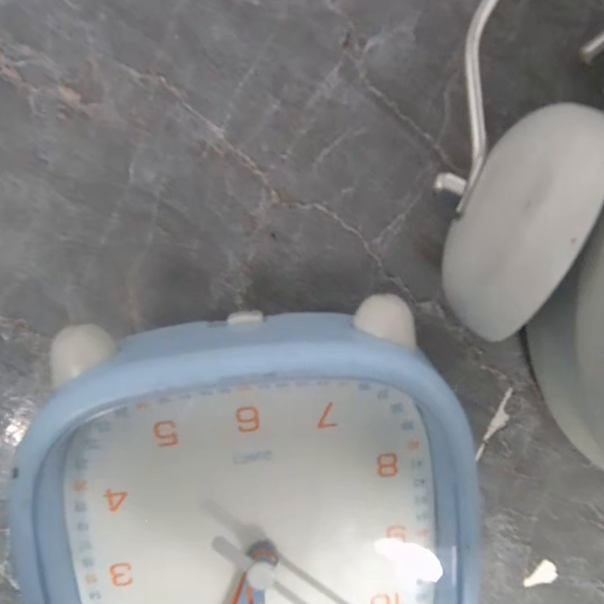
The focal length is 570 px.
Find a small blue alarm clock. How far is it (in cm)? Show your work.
Position in the image: (245, 516)
Endpoints: (15, 569), (479, 522)
Apparent size = sqrt((479 - 15)^2 + (569 - 522)^2) = 466 px
True size: about 8.9 cm
Distance from the camera = focal length * true size / apparent size = 570 * 8.9 / 466 = 10.9 cm
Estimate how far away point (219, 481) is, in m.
0.11
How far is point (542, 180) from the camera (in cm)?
10.7
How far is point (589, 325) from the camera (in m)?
0.11
